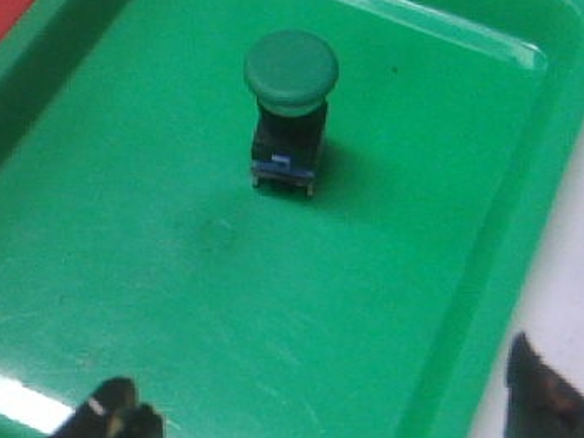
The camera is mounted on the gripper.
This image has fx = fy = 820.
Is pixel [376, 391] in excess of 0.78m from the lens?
No.
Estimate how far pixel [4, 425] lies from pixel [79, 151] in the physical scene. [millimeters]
About 128mm apart.
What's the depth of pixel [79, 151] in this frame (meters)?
Its depth is about 0.388m.
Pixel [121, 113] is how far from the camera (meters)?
Close to 0.399m.
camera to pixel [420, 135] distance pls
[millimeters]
Around 397mm.
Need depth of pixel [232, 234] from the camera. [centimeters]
36.9cm from the camera.
